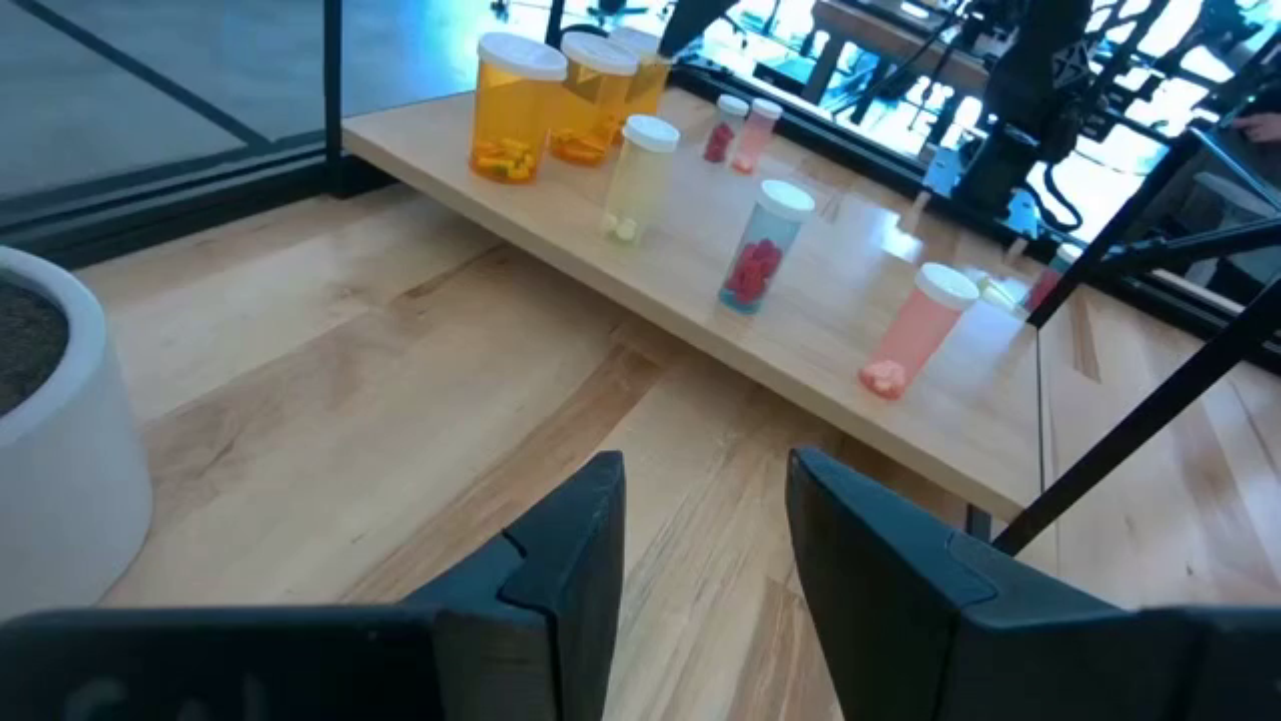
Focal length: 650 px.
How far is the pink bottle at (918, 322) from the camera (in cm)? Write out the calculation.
Physical size ~ 6.4 cm
Endpoints: (868, 388), (957, 272)
Size in the image = sqrt((957 - 868)**2 + (388 - 272)**2) = 146 px
Depth = focal length * physical size / size in the image = 650 * 6.4 / 146 = 28.5 cm
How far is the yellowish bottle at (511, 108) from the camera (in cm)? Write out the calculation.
Physical size ~ 3.8 cm
Endpoints: (475, 100), (549, 118)
Size in the image = sqrt((549 - 475)**2 + (118 - 100)**2) = 76 px
Depth = focal length * physical size / size in the image = 650 * 3.8 / 76 = 32.5 cm
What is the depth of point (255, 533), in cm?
21.3
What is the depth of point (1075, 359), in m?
0.515
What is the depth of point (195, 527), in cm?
20.9
